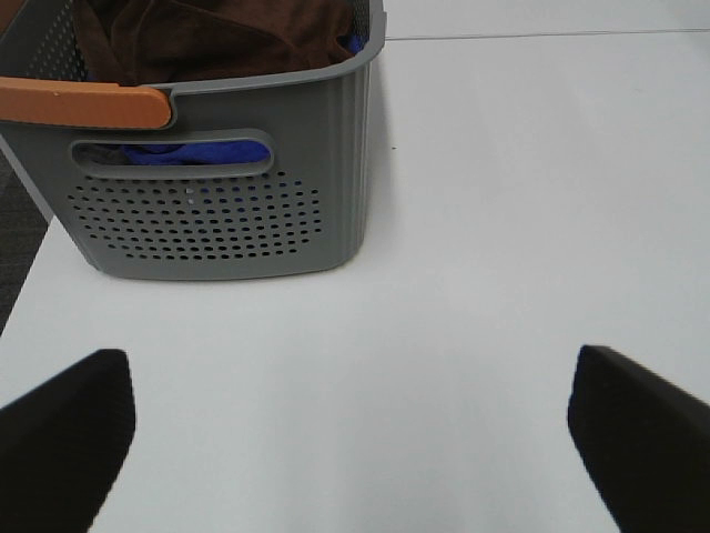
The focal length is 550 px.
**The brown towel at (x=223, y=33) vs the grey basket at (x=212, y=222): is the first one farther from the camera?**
yes

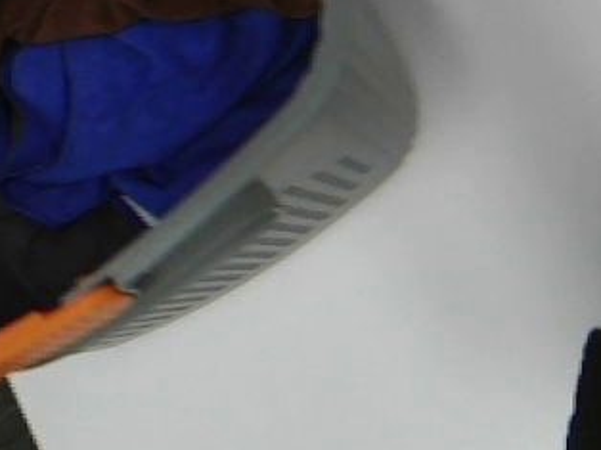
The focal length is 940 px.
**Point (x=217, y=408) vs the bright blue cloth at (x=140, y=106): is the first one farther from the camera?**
yes

